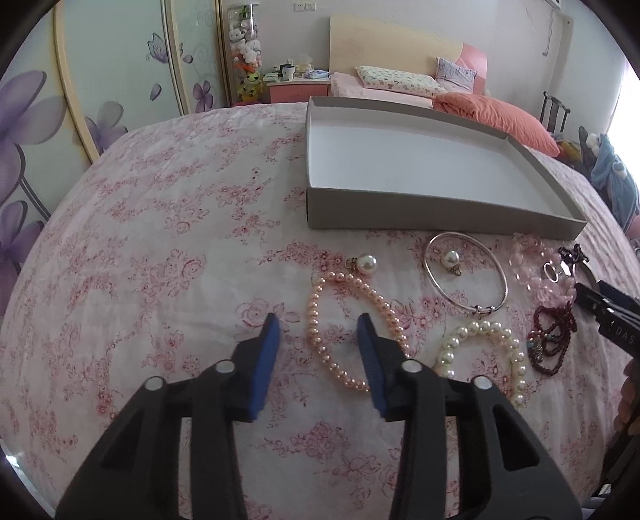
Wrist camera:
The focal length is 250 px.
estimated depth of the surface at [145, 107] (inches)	30
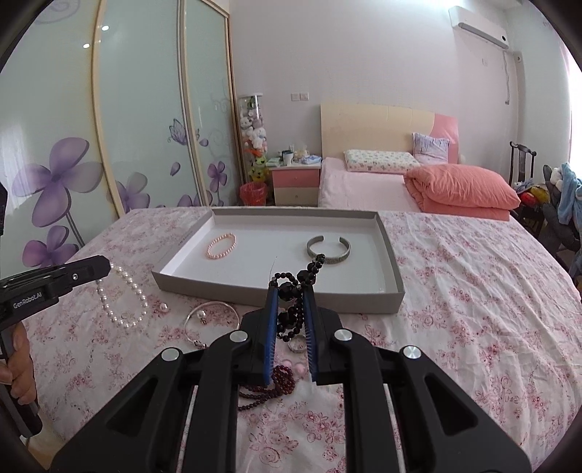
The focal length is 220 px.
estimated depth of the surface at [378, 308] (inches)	9
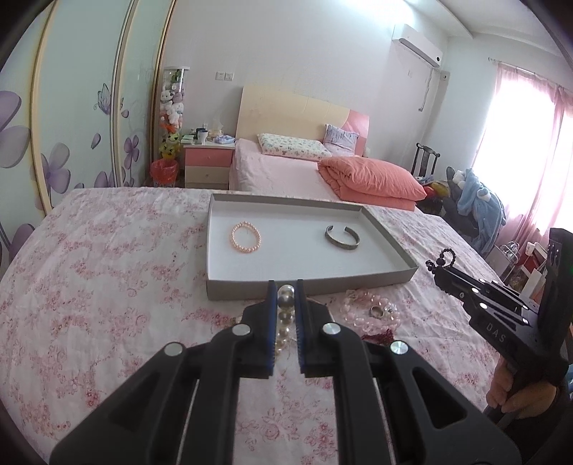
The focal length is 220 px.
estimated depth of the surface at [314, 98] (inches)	79
